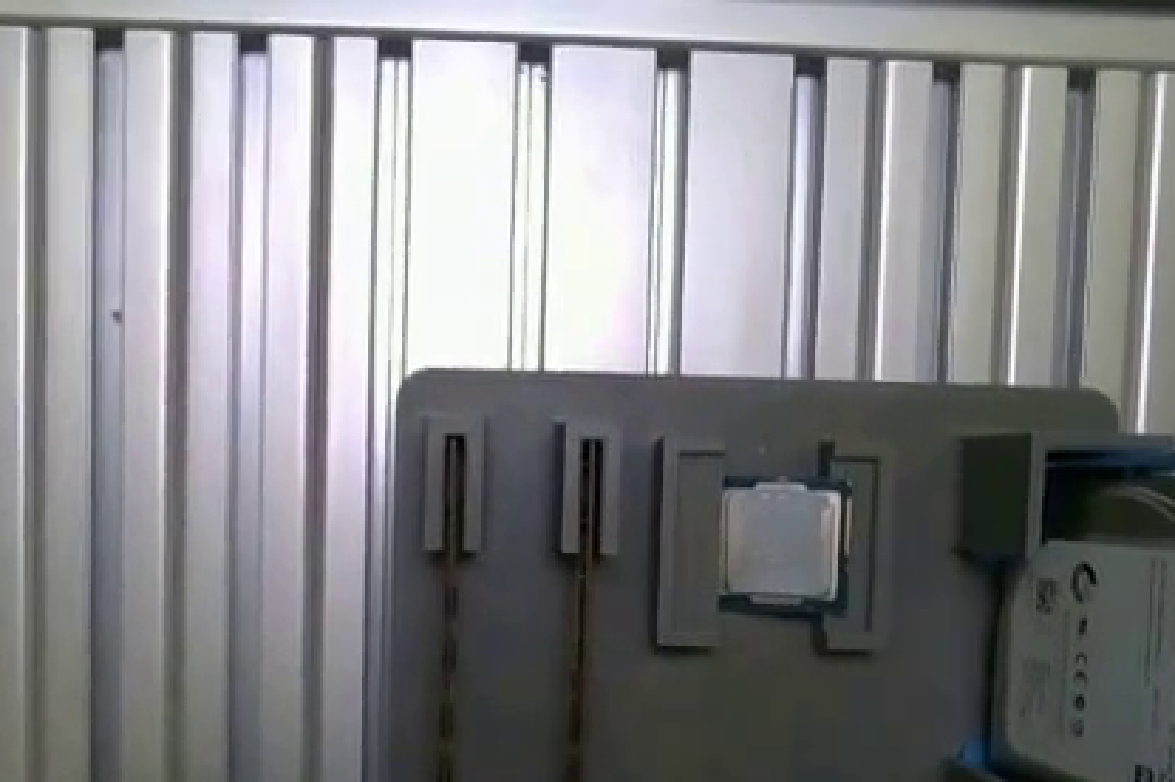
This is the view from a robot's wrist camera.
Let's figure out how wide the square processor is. 1.3 inches
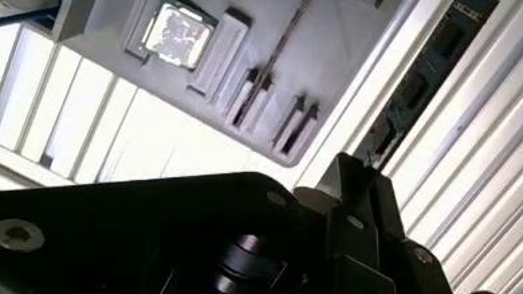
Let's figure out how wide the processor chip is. 1.4 inches
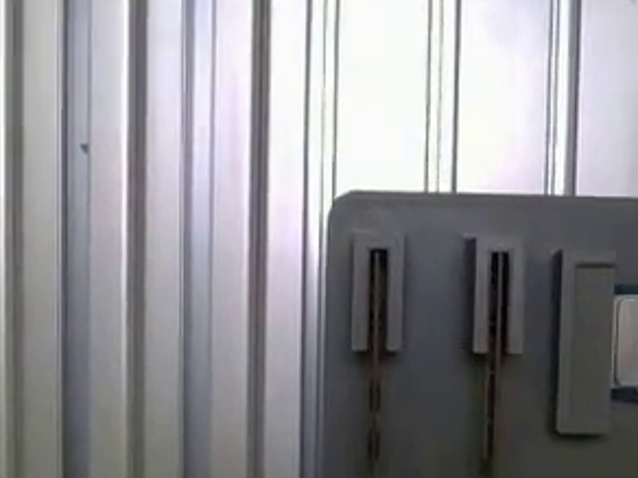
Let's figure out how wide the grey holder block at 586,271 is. 0.7 inches
